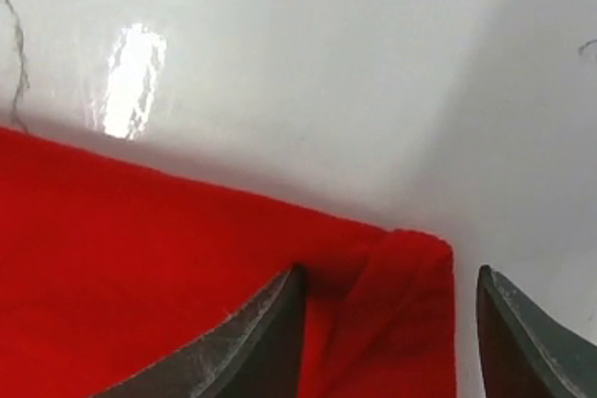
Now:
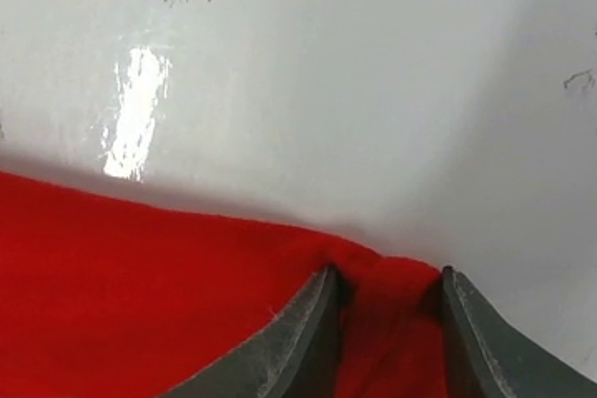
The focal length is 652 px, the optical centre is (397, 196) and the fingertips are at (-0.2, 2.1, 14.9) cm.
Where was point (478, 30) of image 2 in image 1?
out of view
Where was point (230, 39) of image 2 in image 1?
out of view
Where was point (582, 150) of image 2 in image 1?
[593, 116]
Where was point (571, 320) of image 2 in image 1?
[568, 289]
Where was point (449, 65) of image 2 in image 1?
[467, 29]
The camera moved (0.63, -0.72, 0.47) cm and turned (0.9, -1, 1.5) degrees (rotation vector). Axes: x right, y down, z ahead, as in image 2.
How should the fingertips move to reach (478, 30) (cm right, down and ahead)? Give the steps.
Match in image 1: out of view, so can't triangulate
Estimated depth: about 13.9 cm
Right of the camera = (x - centre x) * depth / focal length = (478 - 397) * 13.9 / 652 = 1.7 cm
Down from the camera = (y - centre y) * depth / focal length = (30 - 196) * 13.9 / 652 = -3.5 cm
Offset = (right, down, depth) - fingertips = (1.7, -3.5, 13.9) - (-0.2, 2.1, 14.9) = (1.9, -5.6, -1.0) cm
Is that point where the fingertips would close? no
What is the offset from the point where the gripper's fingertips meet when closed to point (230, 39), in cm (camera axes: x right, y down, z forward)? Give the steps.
Match in image 1: out of view, so can't triangulate
Estimated depth: about 14.2 cm
Right of the camera = (x - centre x) * depth / focal length = (230 - 397) * 14.2 / 652 = -3.6 cm
Down from the camera = (y - centre y) * depth / focal length = (39 - 196) * 14.2 / 652 = -3.4 cm
Offset = (right, down, depth) - fingertips = (-3.6, -3.4, 14.2) - (-0.2, 2.1, 14.9) = (-3.4, -5.5, -0.7) cm
Is that point where the fingertips would close? no
